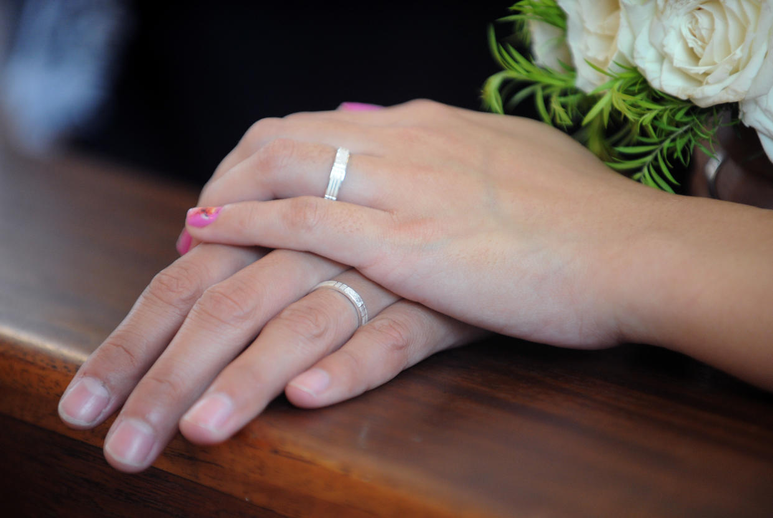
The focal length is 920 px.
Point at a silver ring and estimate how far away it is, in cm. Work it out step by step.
Location: (350, 296)
Opposite edges: (325, 281), (367, 314)
Size in the image = √((367 - 325)² + (314 - 281)²) = 53 px
Real size ≈ 2.0 cm
Depth = focal length × real size / size in the image = 920 × 2.0 / 53 = 34.7 cm
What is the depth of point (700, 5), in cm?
34.2
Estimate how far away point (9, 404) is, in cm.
32.1
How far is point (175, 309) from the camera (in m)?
0.334
